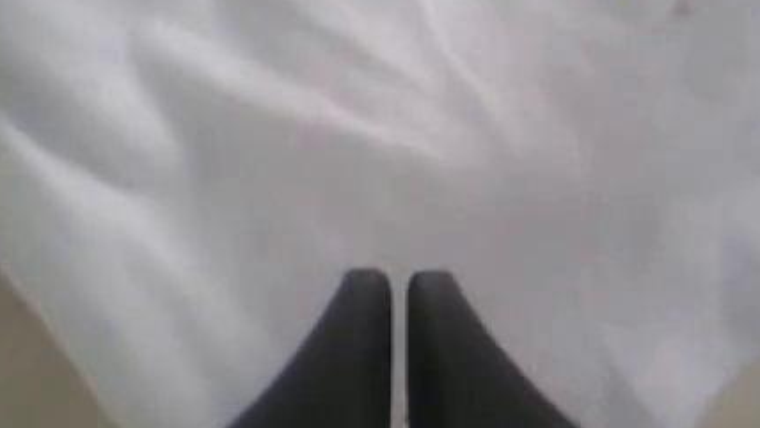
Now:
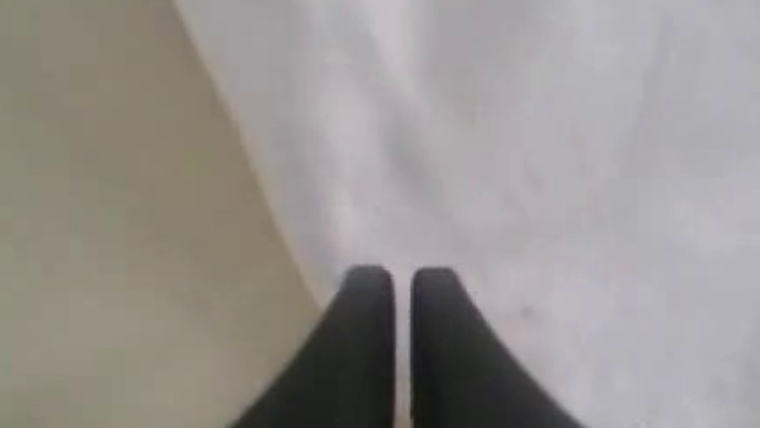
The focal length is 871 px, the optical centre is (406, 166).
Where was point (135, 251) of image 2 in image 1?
out of view
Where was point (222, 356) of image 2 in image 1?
out of view
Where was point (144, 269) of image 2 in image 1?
out of view
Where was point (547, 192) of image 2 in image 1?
out of view
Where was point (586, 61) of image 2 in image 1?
out of view
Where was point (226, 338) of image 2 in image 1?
out of view
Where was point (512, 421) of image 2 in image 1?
on the gripper
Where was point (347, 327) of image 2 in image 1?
on the gripper
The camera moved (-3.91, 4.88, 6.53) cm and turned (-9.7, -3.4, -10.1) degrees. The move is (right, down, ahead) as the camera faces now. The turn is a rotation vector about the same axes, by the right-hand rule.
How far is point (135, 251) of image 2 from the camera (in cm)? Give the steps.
Match in image 1: out of view, so can't triangulate
Depth ≈ 12.3 cm
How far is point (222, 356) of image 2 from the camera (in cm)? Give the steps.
Match in image 1: out of view, so can't triangulate
Depth ≈ 13.5 cm
